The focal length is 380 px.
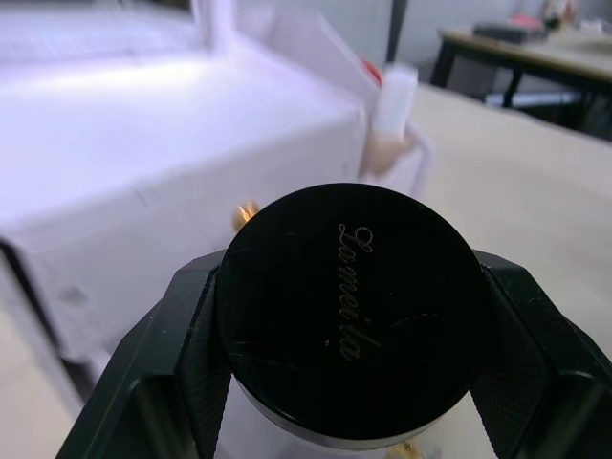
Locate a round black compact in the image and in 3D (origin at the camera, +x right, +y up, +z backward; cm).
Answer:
[349, 316], at (0.8, -1.6, -6.9)

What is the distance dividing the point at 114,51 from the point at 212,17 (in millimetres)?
63

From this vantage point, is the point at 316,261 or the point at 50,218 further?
the point at 50,218

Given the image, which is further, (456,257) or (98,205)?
(98,205)

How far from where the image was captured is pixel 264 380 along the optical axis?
63 millimetres

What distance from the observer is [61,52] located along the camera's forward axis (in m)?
0.22

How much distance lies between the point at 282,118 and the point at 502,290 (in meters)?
0.13

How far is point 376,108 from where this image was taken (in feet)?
0.88

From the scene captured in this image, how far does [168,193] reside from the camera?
133mm

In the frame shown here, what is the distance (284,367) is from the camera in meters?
0.06

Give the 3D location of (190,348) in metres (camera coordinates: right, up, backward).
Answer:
(-0.018, -0.019, -0.060)

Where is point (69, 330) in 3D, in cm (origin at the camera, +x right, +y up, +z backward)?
(-8.0, -3.5, -12.7)

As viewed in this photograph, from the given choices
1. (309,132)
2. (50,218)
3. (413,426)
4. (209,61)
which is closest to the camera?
(413,426)

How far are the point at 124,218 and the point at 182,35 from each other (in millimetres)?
170

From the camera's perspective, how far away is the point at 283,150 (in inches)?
6.50

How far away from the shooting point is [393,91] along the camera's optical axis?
0.26 metres

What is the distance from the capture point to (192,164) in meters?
0.14

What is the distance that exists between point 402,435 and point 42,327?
11.8 cm
